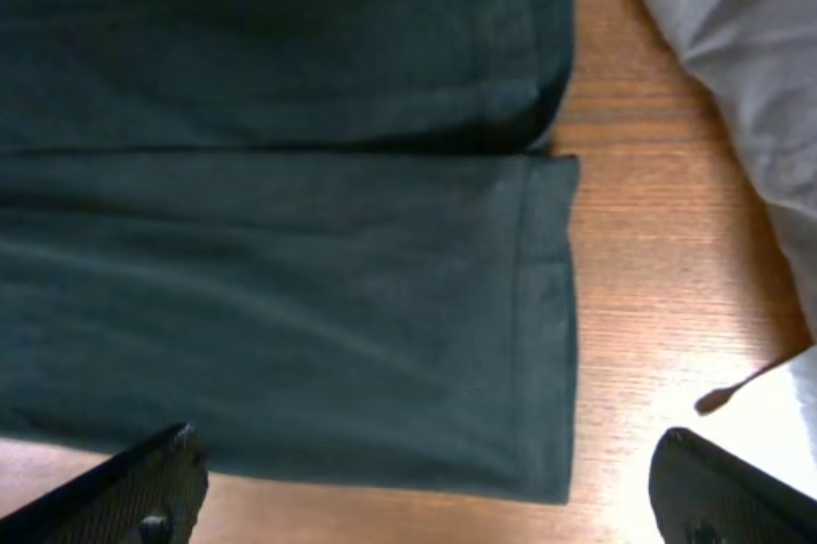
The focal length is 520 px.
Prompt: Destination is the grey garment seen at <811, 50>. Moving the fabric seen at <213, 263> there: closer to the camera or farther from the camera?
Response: closer

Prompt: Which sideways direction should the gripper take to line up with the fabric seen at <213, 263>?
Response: left

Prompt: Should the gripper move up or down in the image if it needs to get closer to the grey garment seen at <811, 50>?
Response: up

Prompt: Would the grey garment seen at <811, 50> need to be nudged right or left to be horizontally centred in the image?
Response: left

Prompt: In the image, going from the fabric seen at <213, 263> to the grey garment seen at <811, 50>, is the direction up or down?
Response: up

